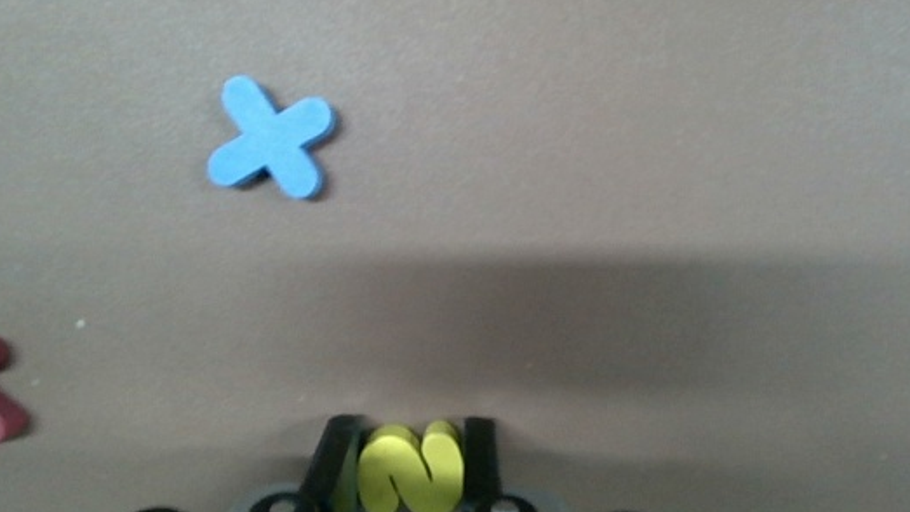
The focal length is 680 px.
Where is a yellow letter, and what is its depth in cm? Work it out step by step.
Location: (397, 469)
Endpoints: (411, 432), (411, 511)
Apparent span = 511 - 432 = 79 px
True span ≈ 1.7 cm
Distance from the camera = focal length × true span / apparent span = 680 × 1.7 / 79 = 14.6 cm
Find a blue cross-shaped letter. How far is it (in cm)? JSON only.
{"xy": [274, 141], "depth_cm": 14.8}
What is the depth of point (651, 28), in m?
0.155
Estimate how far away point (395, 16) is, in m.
0.155
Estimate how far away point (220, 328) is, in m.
0.158
